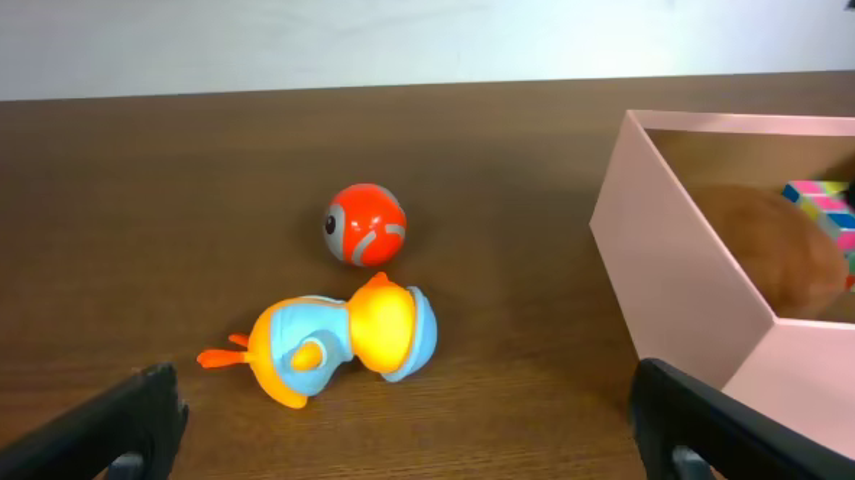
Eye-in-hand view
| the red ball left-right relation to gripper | Left |
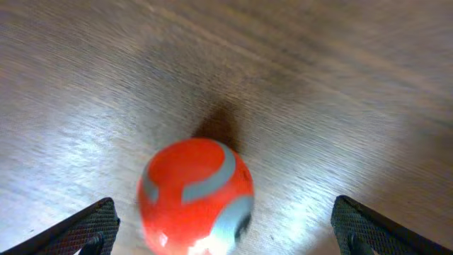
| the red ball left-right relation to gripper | Left |
